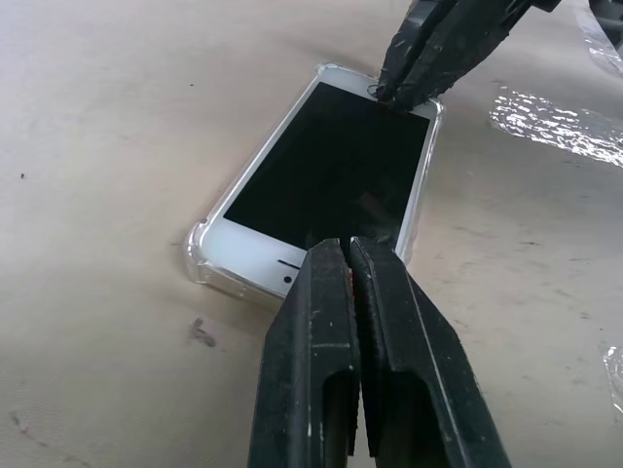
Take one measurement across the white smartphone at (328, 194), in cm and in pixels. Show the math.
True size ~ 5.8 cm
Edge pixels: (247, 166), (413, 225)
Size in the image = sqrt((413 - 247)**2 + (225 - 166)**2) = 176 px
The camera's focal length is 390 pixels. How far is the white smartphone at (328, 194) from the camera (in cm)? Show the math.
Distance = focal length * true size / size in the image = 390 * 5.8 / 176 = 12.9 cm
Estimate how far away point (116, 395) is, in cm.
8.1
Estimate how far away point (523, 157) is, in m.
0.160
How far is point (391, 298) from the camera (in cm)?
6.6
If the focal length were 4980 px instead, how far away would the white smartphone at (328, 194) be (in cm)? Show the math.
Distance = focal length * true size / size in the image = 4980 * 5.8 / 176 = 164.1 cm
